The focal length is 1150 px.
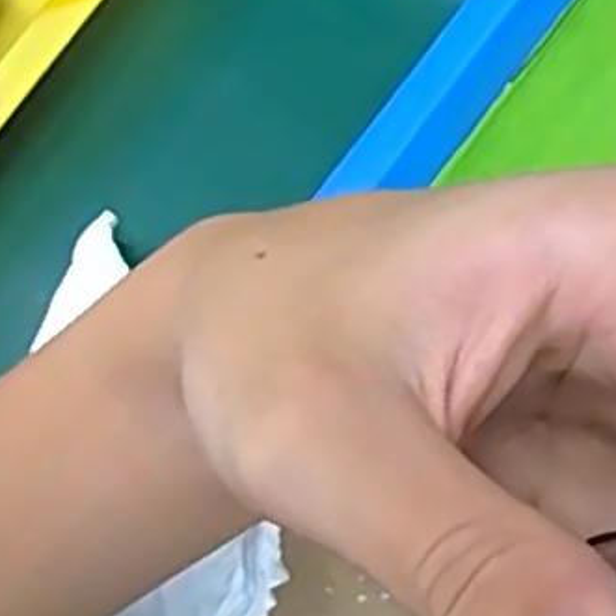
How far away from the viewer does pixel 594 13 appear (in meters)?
0.39

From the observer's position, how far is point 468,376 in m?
0.15

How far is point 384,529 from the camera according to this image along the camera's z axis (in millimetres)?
137

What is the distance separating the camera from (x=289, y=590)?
354 millimetres

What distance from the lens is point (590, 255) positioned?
13.8 cm

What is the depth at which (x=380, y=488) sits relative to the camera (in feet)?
0.45

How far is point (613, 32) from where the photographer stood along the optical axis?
1.270 ft

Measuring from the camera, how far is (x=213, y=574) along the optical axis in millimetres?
359

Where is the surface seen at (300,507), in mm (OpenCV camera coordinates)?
(-1, 25, 142)

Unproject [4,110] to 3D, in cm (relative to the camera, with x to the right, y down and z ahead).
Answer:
(-9.7, -6.3, 38.5)

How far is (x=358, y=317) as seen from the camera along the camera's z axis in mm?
158

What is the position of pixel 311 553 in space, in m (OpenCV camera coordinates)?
(0.001, 0.076, 0.356)
